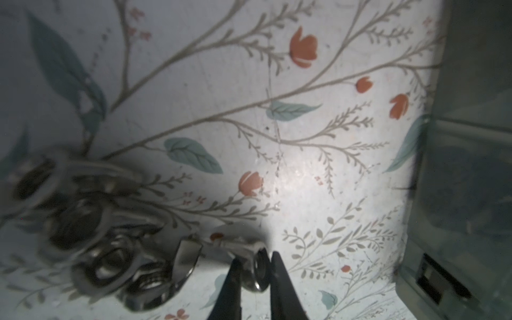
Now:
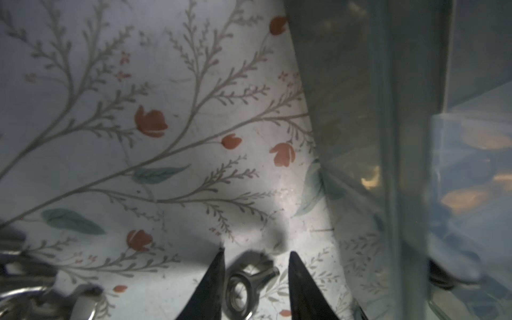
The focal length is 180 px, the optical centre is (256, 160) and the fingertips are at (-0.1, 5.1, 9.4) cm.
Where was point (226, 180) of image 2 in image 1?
[345, 126]
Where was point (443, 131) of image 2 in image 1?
out of view
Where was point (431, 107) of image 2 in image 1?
out of view
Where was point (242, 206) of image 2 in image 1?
[349, 156]
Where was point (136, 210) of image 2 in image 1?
[258, 149]
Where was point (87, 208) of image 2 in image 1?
[213, 141]
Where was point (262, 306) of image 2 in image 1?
[330, 261]
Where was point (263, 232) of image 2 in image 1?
[356, 185]
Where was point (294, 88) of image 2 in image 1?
[431, 37]
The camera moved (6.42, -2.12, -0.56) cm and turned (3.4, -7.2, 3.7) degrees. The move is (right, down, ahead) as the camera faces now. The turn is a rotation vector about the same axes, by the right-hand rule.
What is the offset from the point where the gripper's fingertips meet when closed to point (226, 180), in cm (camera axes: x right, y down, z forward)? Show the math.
In image 1: (345, 126)
Lens distortion: small
Corrected for the turn = (345, 126) rotated by (-3.4, 7.2, -3.7) degrees = (372, 128)
Shift in x = 372 - 226 = 146 px
Pixels from centre = 372 - 256 = 116 px
Depth = (focal length * move right - pixels from centre * move ahead) / shift = (180 * 6.42 - 116 * (-0.56)) / 146 = (1155.6 - (-64.96)) / 146 = 1220.56 / 146 = 8.4 cm
Right of the camera = (x - centre x) * depth / focal length = (226 - 256) * 8.4 / 180 = -1.4 cm
Down from the camera = (y - centre y) * depth / focal length = (180 - 160) * 8.4 / 180 = 0.9 cm
Offset = (right, down, depth) - fingertips = (-1.4, 0.9, 8.4) - (-0.1, 5.1, 9.4) = (-1.3, -4.2, -1.0) cm
Is that point where the fingertips would close? no
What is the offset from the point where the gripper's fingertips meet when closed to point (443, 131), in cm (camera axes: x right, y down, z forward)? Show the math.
In image 1: out of view, so can't triangulate
Depth ≈ 8.1 cm
Right of the camera = (x - centre x) * depth / focal length = (443 - 256) * 8.1 / 180 = 8.4 cm
Down from the camera = (y - centre y) * depth / focal length = (131 - 160) * 8.1 / 180 = -1.3 cm
Offset = (right, down, depth) - fingertips = (8.4, -1.3, 8.1) - (-0.1, 5.1, 9.4) = (8.5, -6.4, -1.3) cm
Is that point where the fingertips would close? no
